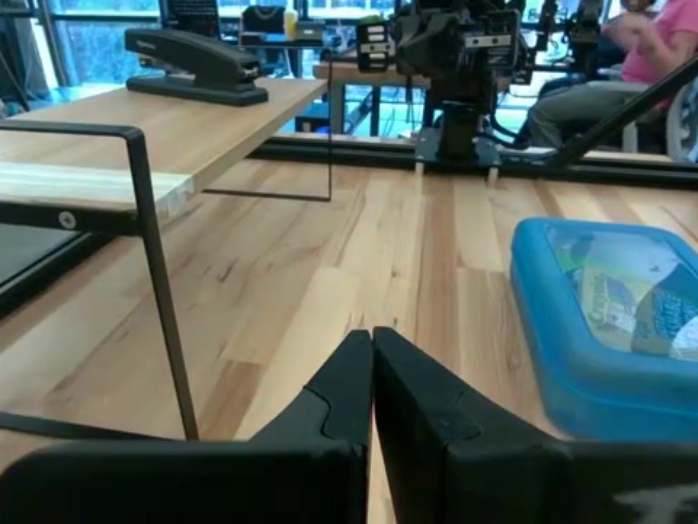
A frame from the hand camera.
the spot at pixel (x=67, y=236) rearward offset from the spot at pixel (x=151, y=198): 285 mm.
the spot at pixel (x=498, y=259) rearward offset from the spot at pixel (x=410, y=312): 89 mm.
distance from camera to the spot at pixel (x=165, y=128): 315 mm.
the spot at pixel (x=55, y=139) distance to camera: 291 mm.
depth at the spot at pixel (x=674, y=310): 324 mm.
